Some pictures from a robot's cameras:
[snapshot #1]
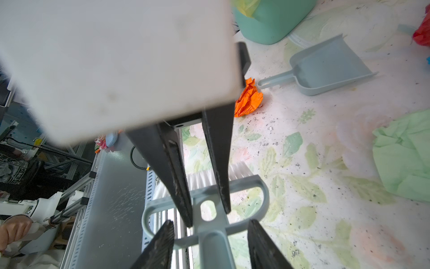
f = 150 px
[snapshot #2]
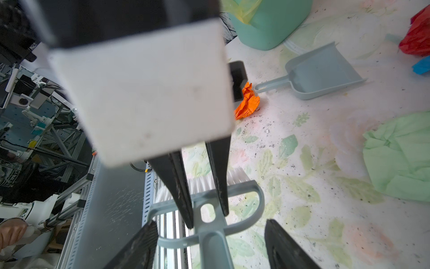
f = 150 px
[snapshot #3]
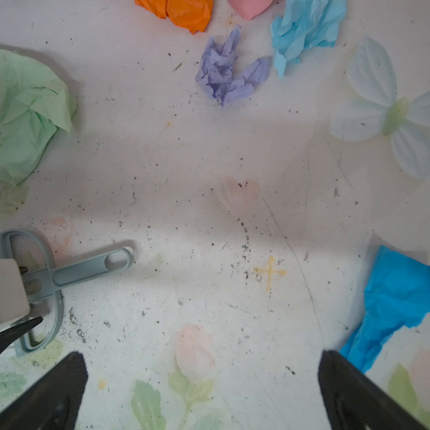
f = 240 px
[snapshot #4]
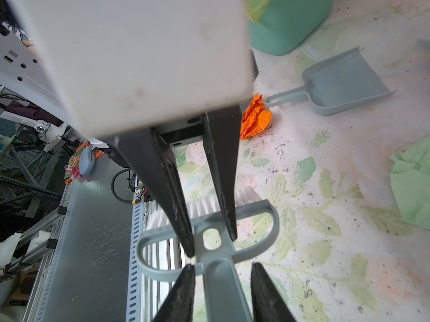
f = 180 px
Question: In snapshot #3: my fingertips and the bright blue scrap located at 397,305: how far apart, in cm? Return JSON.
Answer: {"answer_cm": 16.8}

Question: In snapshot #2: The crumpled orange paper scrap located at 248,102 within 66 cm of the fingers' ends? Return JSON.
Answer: {"answer": true}

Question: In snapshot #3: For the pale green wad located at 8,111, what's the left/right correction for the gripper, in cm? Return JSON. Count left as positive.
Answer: {"left_cm": 17.1}

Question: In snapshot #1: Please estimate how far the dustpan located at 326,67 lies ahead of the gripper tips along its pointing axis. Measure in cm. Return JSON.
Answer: {"answer_cm": 28.4}

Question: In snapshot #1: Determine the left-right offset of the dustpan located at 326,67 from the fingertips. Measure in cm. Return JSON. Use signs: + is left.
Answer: {"left_cm": -24.6}

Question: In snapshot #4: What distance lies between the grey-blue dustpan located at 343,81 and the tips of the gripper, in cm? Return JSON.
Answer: {"answer_cm": 39.0}

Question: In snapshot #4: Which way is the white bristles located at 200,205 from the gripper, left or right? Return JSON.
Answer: {"answer": "left"}

